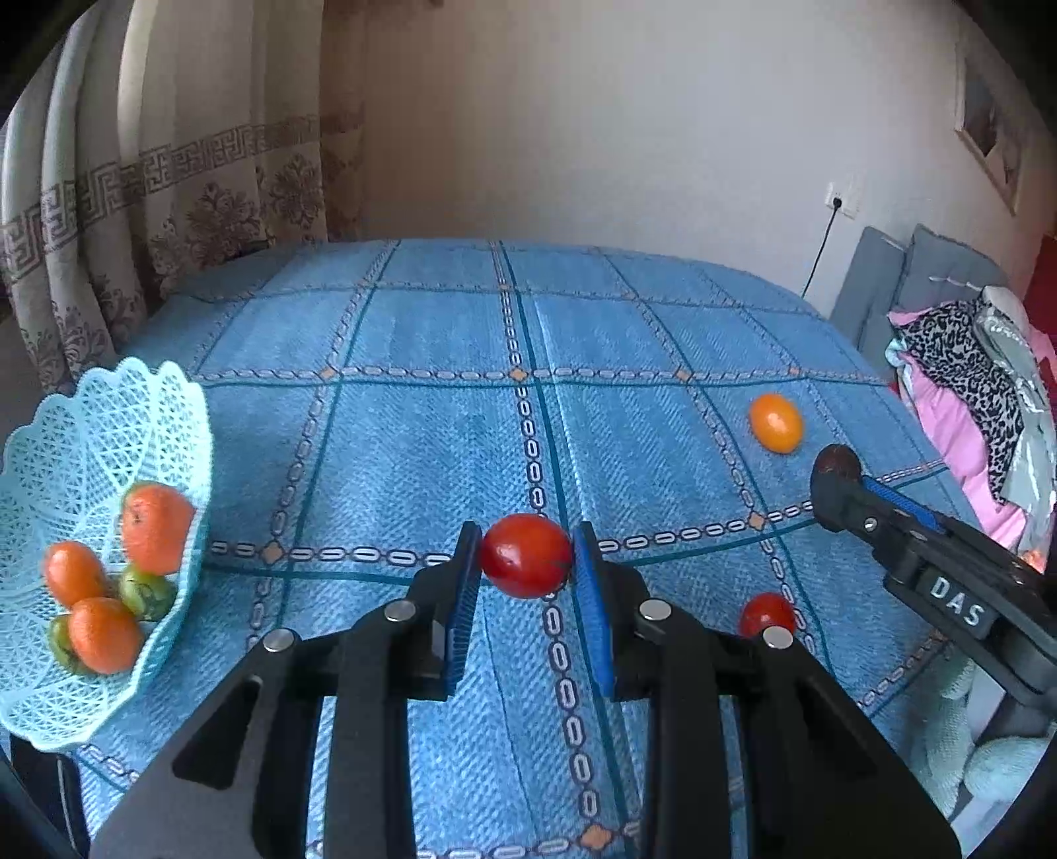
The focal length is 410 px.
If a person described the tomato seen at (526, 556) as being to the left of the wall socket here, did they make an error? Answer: no
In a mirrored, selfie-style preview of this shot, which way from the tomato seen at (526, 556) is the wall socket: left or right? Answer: left
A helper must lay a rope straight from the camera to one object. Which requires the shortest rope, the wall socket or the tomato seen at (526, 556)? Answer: the tomato
